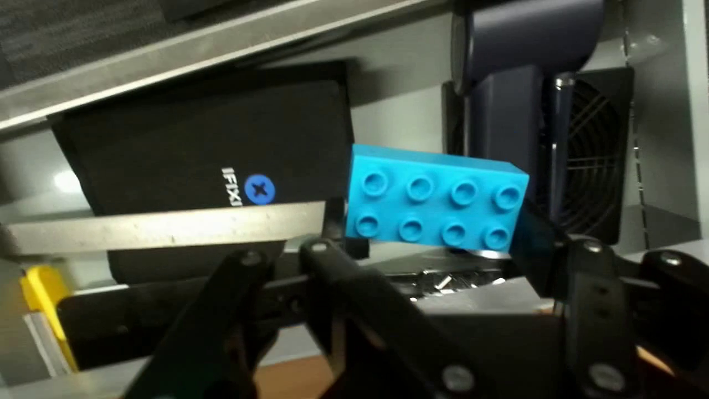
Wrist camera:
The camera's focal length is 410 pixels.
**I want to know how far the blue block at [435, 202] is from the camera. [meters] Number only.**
0.150

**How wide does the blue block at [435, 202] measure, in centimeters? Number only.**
3.5

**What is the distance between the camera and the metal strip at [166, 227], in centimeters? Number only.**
31.6

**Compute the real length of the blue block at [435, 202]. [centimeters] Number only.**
6.5

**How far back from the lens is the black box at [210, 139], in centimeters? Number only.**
30.3

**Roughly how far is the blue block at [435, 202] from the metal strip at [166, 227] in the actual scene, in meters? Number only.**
0.244

